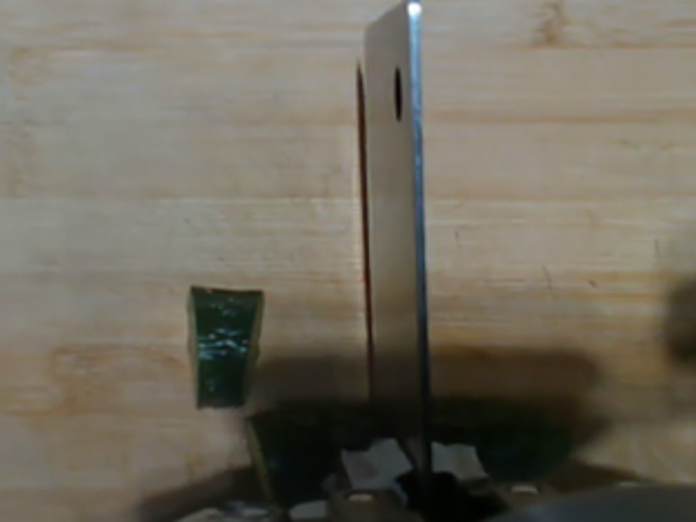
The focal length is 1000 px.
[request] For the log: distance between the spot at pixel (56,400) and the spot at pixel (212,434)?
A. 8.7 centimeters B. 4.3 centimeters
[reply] B
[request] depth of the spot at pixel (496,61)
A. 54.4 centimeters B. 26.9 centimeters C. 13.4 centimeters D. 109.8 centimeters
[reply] B
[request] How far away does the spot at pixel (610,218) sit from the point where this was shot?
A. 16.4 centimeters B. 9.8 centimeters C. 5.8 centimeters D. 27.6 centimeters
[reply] D
